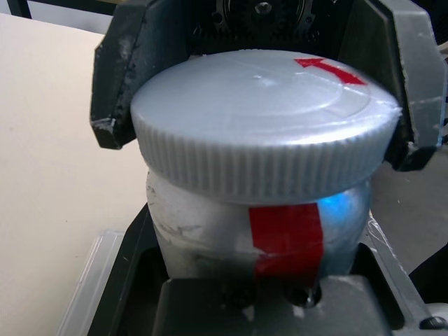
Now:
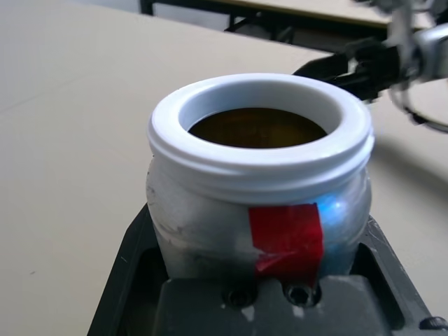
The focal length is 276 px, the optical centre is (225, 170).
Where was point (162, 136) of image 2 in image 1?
moved
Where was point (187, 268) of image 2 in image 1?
on the gripper
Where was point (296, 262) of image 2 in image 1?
on the gripper
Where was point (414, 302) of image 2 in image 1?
on the gripper
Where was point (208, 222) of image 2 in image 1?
moved
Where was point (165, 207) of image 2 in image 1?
on the gripper
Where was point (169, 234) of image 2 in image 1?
on the gripper
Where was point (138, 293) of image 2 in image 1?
on the gripper
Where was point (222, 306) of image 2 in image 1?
on the gripper
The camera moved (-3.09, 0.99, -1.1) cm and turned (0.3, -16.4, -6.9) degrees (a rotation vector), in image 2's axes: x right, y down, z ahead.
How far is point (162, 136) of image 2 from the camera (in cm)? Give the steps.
Match in image 1: it moved, so can't triangulate
Depth ≈ 6.4 cm
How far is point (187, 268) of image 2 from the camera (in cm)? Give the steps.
Match in image 1: it moves with the camera, so can't triangulate
Depth ≈ 7.1 cm
